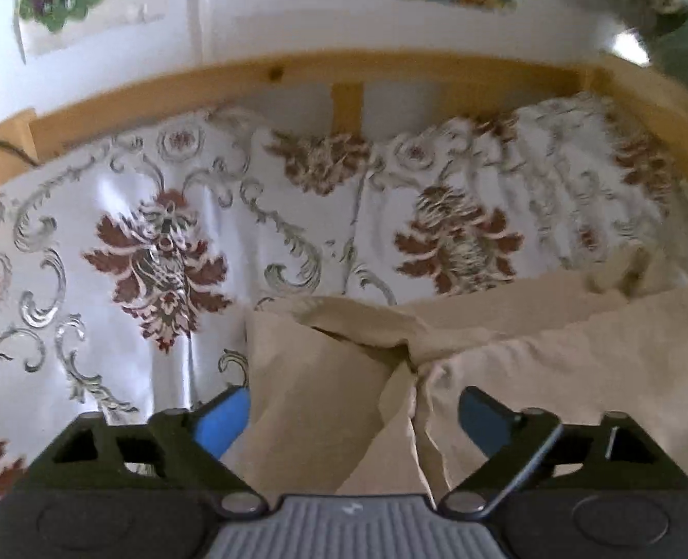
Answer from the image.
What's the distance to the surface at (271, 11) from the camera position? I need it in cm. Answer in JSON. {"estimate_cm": 45.7}
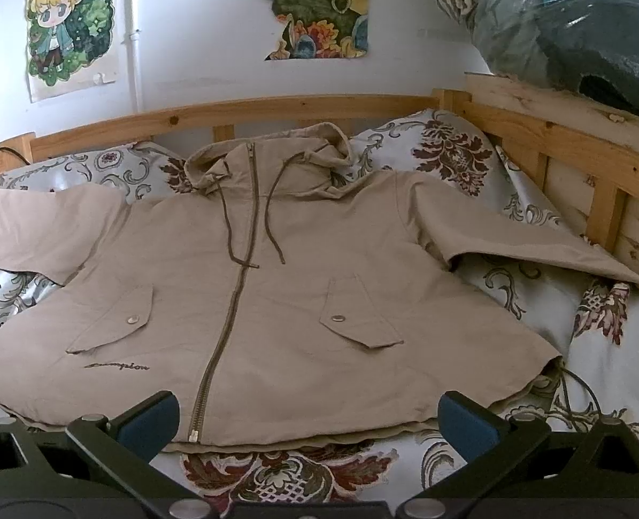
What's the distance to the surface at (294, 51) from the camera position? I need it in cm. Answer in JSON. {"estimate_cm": 81.2}
